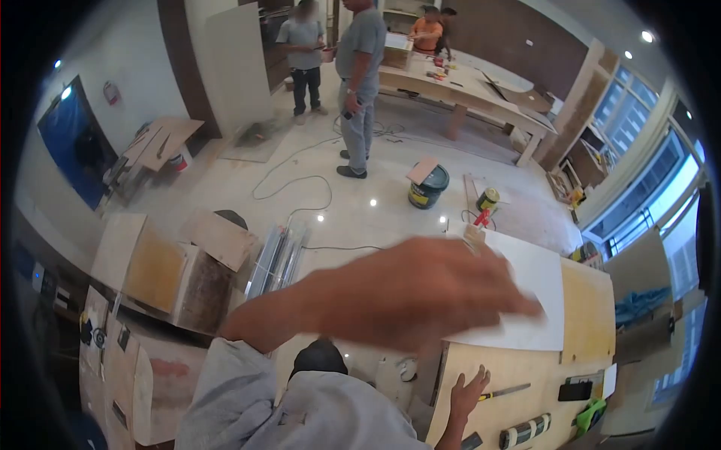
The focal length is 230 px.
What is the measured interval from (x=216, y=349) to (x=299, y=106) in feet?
8.74

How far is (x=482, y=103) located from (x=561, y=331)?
2.11 m

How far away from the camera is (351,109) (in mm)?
1325

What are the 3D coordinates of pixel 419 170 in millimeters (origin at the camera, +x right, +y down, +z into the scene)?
(419, -498, 1655)

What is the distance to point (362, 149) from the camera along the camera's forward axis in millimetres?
1750

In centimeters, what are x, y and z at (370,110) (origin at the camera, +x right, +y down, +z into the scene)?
(4.8, -95.0, 154.1)

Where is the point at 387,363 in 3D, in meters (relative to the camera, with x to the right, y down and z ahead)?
(0.146, 0.806, 1.295)

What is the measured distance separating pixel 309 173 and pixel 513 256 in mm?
1749

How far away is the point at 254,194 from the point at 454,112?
7.053 ft

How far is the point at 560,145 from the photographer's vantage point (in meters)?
1.85

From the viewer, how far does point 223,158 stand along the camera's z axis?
197.3 centimetres

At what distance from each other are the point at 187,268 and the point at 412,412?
1.62m

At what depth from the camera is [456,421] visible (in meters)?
0.40

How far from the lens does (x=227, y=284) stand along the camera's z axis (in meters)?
1.41

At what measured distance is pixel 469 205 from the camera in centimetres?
193.7

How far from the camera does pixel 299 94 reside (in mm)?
2059

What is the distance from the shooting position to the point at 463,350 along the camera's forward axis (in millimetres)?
642
